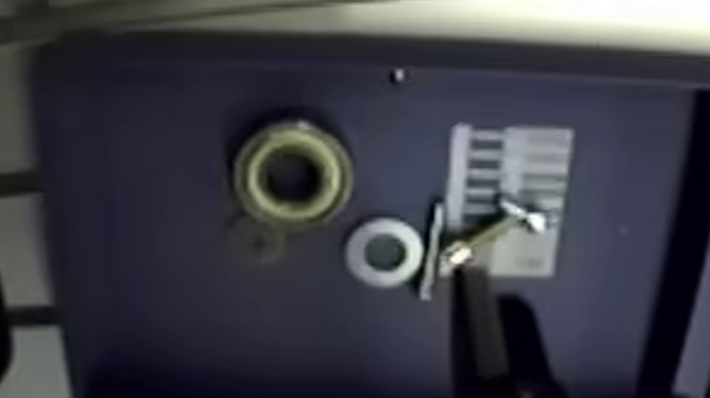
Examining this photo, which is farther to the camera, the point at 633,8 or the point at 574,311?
the point at 574,311

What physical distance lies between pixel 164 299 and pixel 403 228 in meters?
0.081

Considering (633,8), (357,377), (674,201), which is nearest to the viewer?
(633,8)

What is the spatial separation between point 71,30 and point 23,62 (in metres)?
0.020

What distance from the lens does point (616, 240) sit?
289 mm

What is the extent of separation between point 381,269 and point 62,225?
0.098 m

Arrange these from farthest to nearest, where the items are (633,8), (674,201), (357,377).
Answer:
(357,377) → (674,201) → (633,8)

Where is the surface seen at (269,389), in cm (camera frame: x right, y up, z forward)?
(-2.9, -6.4, 31.1)

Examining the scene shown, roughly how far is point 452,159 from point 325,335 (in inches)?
2.88

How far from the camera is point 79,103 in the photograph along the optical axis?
0.262 metres

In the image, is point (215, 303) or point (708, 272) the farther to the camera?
point (215, 303)

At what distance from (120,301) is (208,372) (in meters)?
0.038

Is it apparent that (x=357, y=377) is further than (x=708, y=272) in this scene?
Yes

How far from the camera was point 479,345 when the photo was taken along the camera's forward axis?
137mm

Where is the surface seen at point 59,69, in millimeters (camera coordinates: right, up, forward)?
(-79, 34, 240)

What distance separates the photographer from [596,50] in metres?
0.260

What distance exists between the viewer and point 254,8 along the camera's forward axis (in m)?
0.265

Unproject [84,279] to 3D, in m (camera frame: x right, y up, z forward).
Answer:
(-0.083, -0.025, 0.279)

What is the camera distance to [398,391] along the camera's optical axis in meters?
0.313

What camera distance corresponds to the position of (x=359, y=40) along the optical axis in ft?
0.843

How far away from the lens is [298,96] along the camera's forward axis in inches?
10.56

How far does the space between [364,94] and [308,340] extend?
8.7cm

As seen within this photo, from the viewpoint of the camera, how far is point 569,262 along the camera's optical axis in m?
0.292
